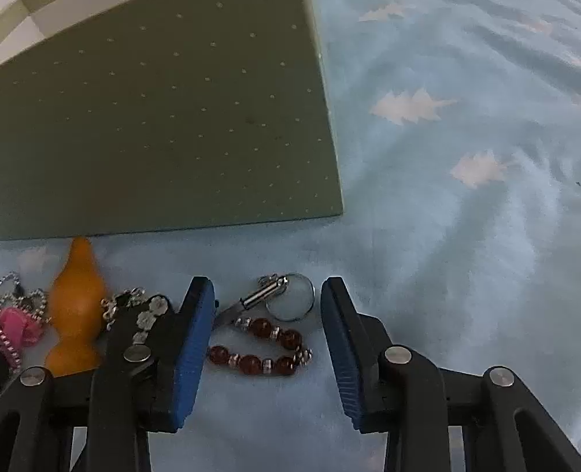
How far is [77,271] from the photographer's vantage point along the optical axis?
135mm

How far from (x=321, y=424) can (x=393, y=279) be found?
0.06 meters

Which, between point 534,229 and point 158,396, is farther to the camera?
point 534,229

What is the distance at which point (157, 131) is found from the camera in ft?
0.33

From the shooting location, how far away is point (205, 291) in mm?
108

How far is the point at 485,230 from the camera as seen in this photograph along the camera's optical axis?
0.13m

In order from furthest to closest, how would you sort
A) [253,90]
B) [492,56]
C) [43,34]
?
[43,34]
[492,56]
[253,90]

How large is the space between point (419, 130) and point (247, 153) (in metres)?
0.09

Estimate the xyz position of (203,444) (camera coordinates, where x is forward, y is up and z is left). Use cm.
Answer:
(10.8, -7.5, 2.9)

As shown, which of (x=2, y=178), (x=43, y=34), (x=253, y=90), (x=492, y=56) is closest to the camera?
(x=253, y=90)

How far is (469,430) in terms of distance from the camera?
0.07 metres

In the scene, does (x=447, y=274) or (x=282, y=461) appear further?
(x=447, y=274)

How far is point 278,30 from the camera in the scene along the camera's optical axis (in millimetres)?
73

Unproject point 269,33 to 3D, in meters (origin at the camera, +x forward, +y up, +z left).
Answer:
(0.074, 0.047, 0.004)

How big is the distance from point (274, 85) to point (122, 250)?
0.11 meters

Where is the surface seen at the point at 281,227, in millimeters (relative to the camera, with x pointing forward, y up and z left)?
(148, 4, 4)

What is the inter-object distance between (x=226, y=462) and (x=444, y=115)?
0.18 metres

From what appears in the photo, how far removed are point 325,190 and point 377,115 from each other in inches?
2.65

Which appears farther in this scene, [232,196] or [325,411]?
[232,196]

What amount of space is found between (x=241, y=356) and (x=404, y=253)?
0.235ft

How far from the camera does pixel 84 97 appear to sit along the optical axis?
0.286 feet

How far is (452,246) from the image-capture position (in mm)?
129

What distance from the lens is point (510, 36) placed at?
185 millimetres
